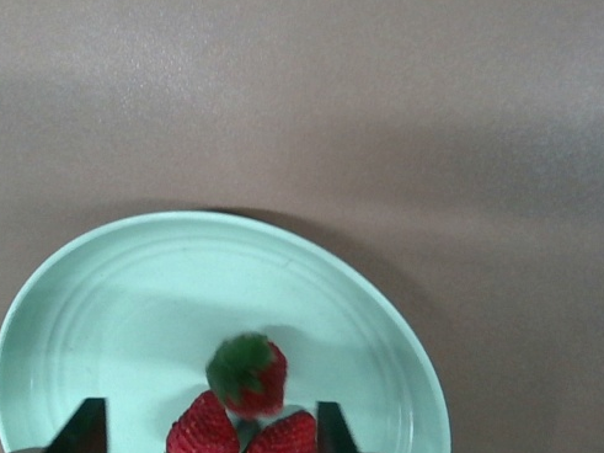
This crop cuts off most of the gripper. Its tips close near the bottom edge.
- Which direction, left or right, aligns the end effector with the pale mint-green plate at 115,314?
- left
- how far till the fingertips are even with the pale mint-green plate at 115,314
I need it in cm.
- 5.7 cm
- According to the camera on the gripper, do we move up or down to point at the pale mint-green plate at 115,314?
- up
